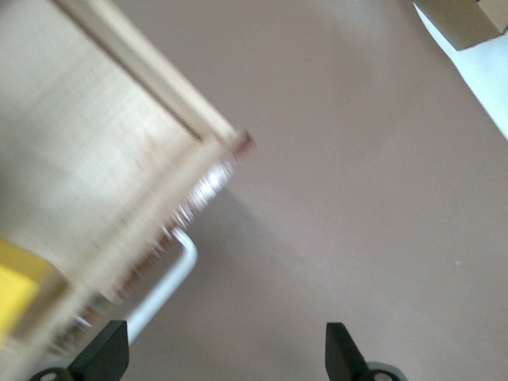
* **horizontal and vertical TCP correction for the yellow block:** Left by 0.135 m / up by 0.022 m.
* **the yellow block offset from the fingertips along pointing direction:** 0.039 m.
